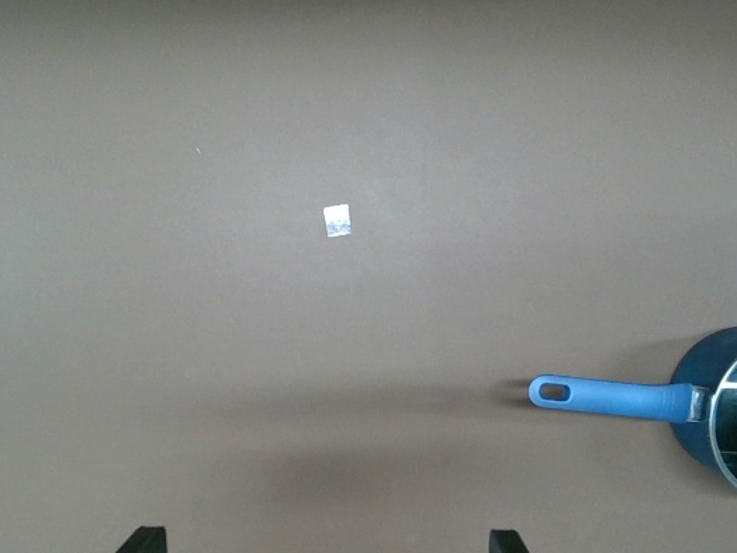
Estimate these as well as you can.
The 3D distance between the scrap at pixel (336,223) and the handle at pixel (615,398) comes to 314 mm.
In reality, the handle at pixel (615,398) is 30 mm wide.
